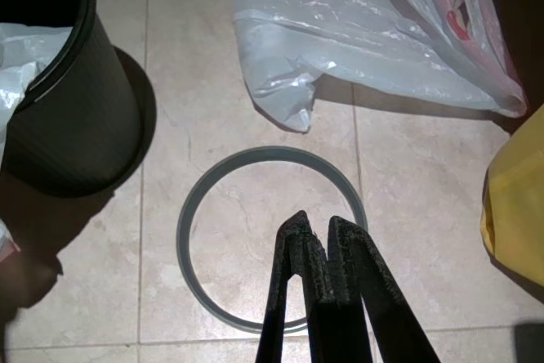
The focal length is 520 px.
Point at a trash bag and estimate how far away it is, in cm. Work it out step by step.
Position in the image: (393, 27)
Edge pixels: (238, 46), (499, 28)
Span in pixels = √((499 − 238)² + (46 − 28)²) = 262 px
Actual span ≈ 34.2 cm
Distance from the camera = focal length × actual span / span in pixels = 520 × 34.2 / 262 = 67.9 cm
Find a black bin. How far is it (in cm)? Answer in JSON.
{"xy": [73, 129], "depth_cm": 56.0}
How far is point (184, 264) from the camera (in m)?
0.684
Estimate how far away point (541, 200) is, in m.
0.575
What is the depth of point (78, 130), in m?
0.568
